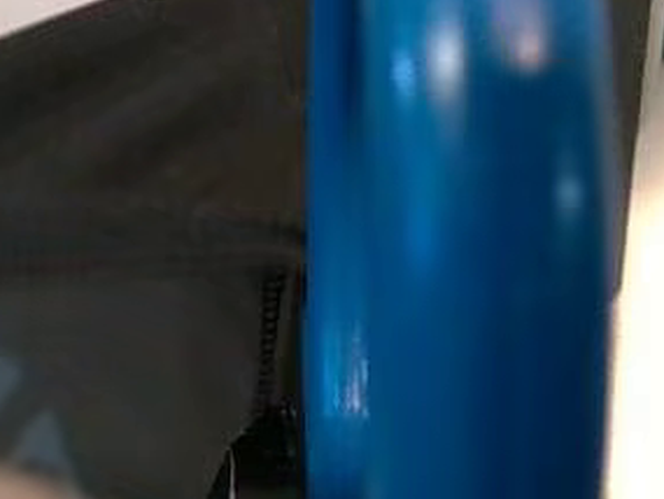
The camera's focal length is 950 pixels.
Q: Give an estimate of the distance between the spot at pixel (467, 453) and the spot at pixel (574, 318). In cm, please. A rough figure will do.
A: Taking depth into account, the spot at pixel (467, 453) and the spot at pixel (574, 318) are 1 centimetre apart.
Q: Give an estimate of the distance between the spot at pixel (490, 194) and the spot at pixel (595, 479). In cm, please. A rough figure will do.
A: Taking depth into account, the spot at pixel (490, 194) and the spot at pixel (595, 479) are 2 centimetres apart.
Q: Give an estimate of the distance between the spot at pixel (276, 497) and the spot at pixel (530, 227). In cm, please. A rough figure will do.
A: Taking depth into account, the spot at pixel (276, 497) and the spot at pixel (530, 227) are 4 centimetres apart.
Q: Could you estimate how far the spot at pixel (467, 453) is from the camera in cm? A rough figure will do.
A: Measured from the camera, the spot at pixel (467, 453) is 5 centimetres away.
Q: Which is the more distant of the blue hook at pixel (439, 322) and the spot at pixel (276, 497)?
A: Of the blue hook at pixel (439, 322) and the spot at pixel (276, 497), the one farther from the camera is the spot at pixel (276, 497).
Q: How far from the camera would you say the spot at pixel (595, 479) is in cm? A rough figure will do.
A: The z-distance from the camera to the spot at pixel (595, 479) is 5 centimetres.
